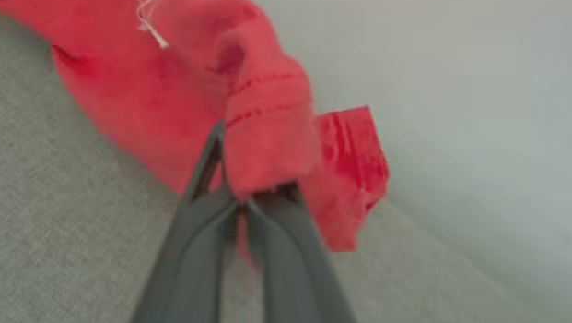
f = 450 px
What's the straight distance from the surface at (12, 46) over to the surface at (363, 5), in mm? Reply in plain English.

Just about 248mm.

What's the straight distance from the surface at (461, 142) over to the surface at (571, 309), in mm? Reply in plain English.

Just about 210mm.

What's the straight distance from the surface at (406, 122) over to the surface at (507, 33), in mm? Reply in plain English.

Just about 111mm.

